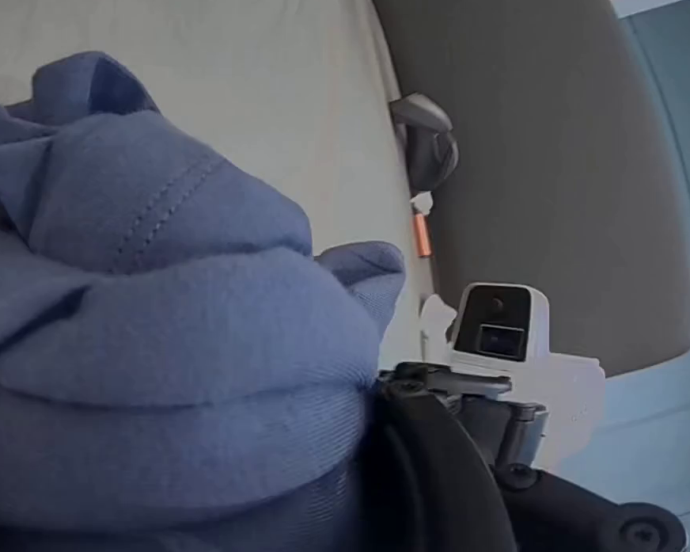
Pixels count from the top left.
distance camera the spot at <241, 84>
0.22 metres.

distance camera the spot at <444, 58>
0.81 metres.

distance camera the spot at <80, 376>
0.07 metres.

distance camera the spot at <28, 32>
0.09 metres.

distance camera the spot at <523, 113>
0.77 metres.

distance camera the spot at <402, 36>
0.84 metres.

